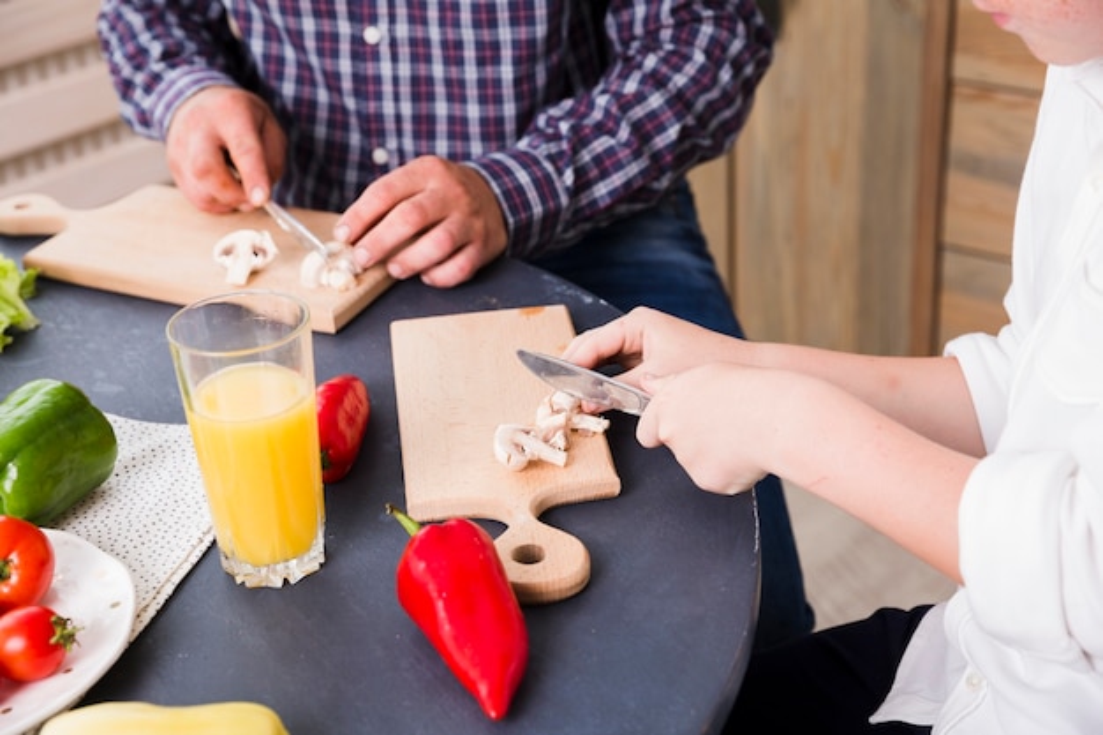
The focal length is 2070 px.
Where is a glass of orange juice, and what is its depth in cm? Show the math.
Location: (254, 429)
Endpoints: (233, 295), (279, 584)
Apparent size = √((279 - 233)² + (584 - 295)²) = 293 px
True size ≈ 15.1 cm
Depth = focal length · true size / apparent size = 2070 · 15.1 / 293 = 106.7 cm
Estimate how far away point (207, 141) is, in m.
1.48
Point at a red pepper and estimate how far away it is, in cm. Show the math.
Location: (466, 607)
Endpoints: (393, 506), (508, 709)
Apparent size = √((508 - 393)² + (709 - 506)²) = 233 px
True size ≈ 11.4 cm
Depth = focal length · true size / apparent size = 2070 · 11.4 / 233 = 101.3 cm
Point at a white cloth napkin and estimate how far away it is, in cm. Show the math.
Location: (148, 512)
Endpoints: (136, 637), (150, 423)
Apparent size = √((150 - 136)² + (637 - 423)²) = 214 px
True size ≈ 11.8 cm
Depth = focal length · true size / apparent size = 2070 · 11.8 / 214 = 114.1 cm
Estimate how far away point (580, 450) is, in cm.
114.9
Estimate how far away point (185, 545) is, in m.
1.11
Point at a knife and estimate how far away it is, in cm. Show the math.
Location: (585, 383)
Endpoints: (517, 355), (645, 408)
Apparent size = √((645 - 517)² + (408 - 355)²) = 139 px
True size ≈ 7.9 cm
Depth = focal length · true size / apparent size = 2070 · 7.9 / 139 = 117.6 cm
